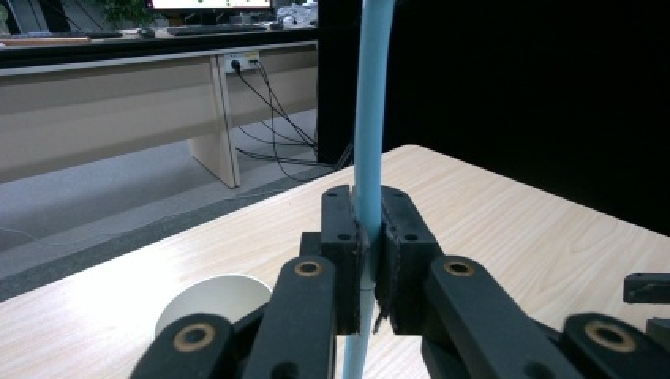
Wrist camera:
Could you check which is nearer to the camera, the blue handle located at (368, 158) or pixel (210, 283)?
The blue handle located at (368, 158).
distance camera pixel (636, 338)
~5.4 centimetres.
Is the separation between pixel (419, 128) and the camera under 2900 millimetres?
Yep.
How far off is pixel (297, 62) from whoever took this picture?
~178.0 centimetres.
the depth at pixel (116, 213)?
~160.8 centimetres.
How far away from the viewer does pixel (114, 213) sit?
~160.8 centimetres.
